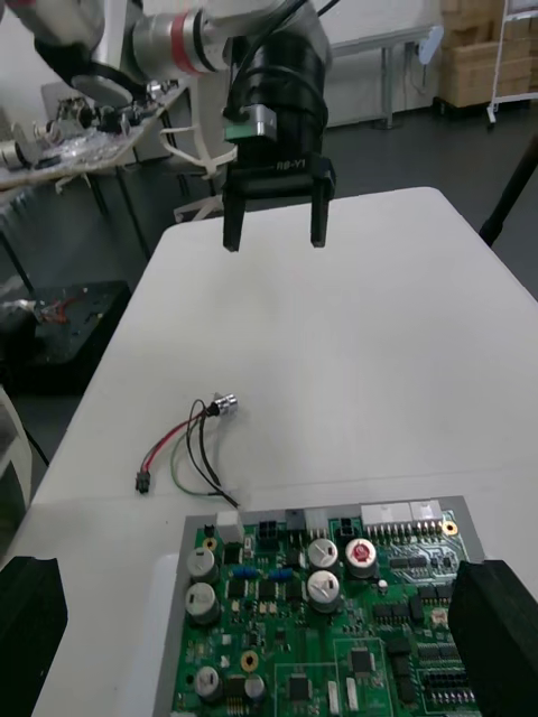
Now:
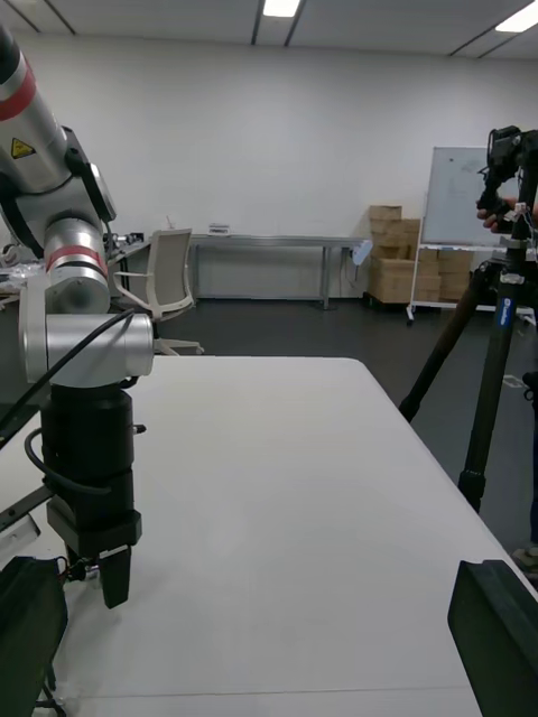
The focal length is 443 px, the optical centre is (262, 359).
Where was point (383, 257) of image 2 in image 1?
[458, 45]
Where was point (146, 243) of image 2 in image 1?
[181, 89]
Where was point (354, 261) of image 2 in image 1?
[421, 59]
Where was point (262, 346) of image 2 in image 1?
hidden
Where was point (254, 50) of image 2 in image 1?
out of view
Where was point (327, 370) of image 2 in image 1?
[401, 204]
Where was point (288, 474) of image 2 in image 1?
[372, 313]
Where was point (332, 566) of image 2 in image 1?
[420, 386]
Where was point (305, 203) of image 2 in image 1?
out of view
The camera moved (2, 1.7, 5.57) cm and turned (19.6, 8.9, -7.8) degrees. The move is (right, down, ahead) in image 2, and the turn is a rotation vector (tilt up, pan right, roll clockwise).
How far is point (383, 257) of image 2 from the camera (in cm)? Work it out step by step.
Match in image 1: (458, 45)
Lens distortion: too large to triangulate
Depth by eye: about 507.7 cm
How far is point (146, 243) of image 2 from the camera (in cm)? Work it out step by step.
Match in image 1: (181, 89)
Lens distortion: small
With the camera's turn undone = (181, 89) rotated by (-19.6, -8.9, 7.8) degrees = (148, 250)
Parallax in y = 250 - 243 = 7 px, too small to triangulate
Depth by eye: about 463.2 cm
